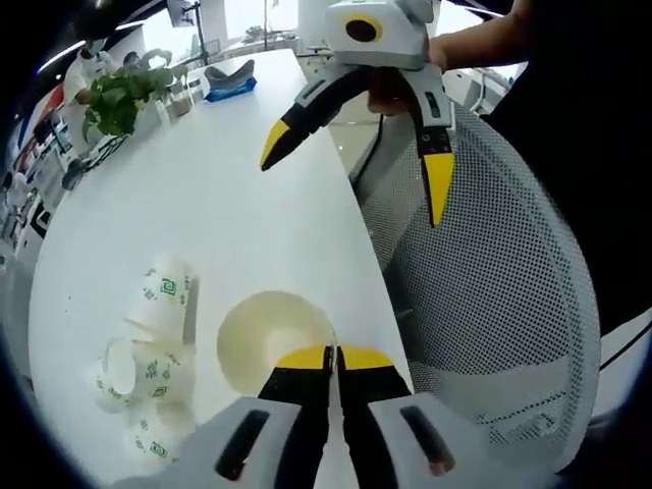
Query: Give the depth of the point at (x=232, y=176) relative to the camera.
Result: 316 millimeters
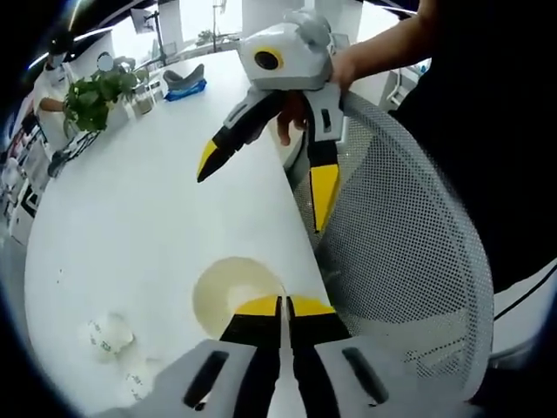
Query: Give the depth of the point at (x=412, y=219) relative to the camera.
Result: 180 millimeters
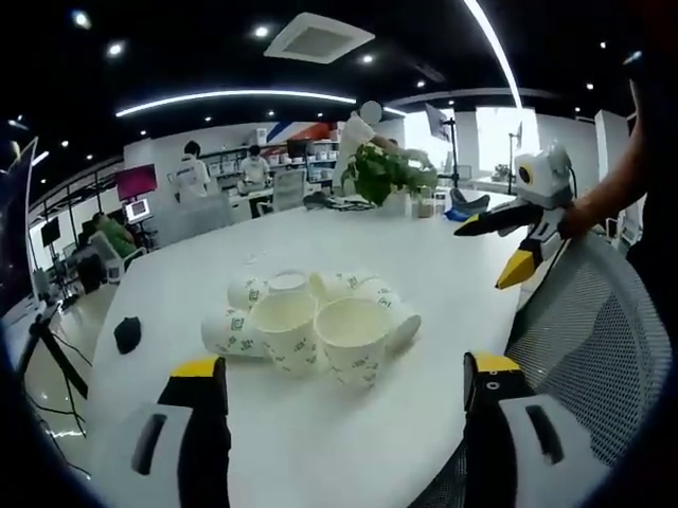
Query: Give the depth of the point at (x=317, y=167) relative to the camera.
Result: 4960 millimeters
